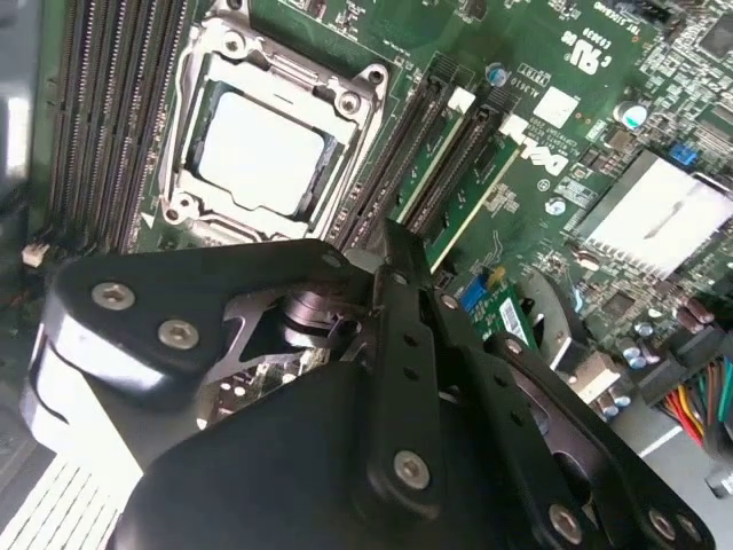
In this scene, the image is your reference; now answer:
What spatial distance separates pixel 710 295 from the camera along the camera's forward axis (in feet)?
0.71

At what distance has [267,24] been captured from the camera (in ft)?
0.53

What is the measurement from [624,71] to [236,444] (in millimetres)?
181

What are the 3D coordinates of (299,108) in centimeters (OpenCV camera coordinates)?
(-2.5, -6.2, 17.2)

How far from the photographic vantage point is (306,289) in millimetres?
110

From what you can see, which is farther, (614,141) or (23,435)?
(23,435)

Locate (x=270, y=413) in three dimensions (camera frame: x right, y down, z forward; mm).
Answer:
(-15, 23, 73)

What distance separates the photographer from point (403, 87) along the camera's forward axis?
0.17 metres

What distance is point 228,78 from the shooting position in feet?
0.55

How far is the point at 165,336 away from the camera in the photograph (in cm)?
7.3

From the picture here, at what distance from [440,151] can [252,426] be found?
0.13 m

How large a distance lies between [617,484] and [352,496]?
0.06 m

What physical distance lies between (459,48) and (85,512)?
25.4 cm

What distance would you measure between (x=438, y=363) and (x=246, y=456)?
0.06 m

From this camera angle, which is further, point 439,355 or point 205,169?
point 205,169

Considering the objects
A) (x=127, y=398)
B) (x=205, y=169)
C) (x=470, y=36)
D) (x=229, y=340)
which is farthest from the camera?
(x=205, y=169)

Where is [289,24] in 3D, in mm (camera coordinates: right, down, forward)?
(-27, -89, 162)

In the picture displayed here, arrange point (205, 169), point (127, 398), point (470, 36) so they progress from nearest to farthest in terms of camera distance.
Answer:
point (127, 398) < point (470, 36) < point (205, 169)

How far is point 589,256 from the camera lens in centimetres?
20.7

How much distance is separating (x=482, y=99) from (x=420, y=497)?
150 mm

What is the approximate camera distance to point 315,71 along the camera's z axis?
0.546 feet

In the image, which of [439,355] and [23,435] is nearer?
[439,355]

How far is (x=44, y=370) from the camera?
75mm
